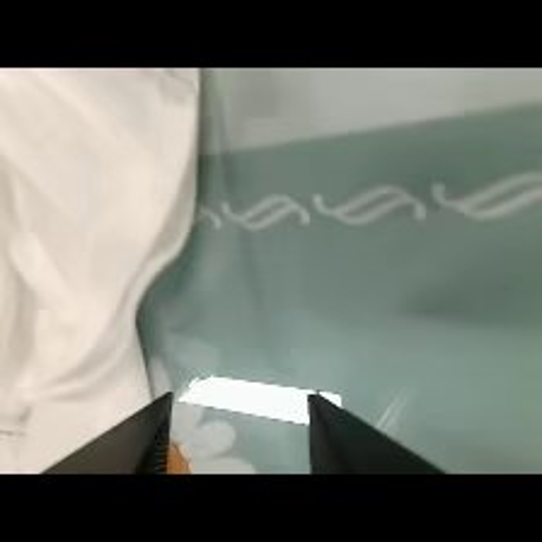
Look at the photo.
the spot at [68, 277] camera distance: 0.242 m
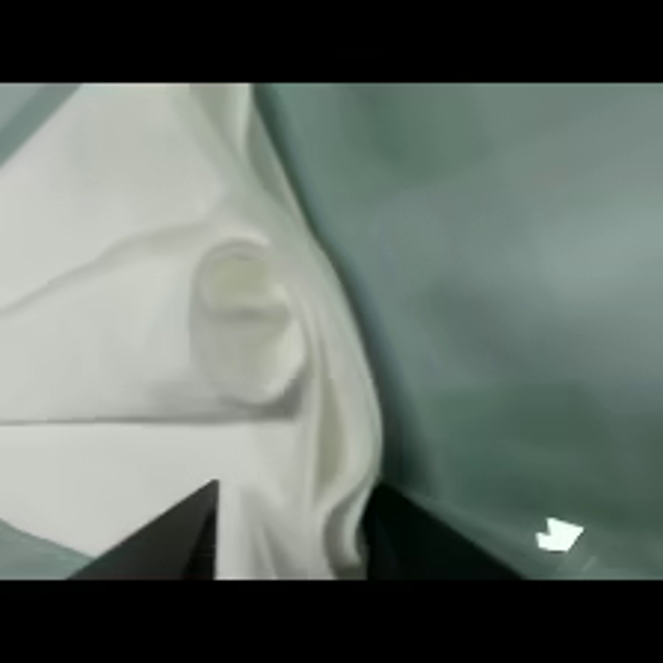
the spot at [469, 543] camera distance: 0.149 m
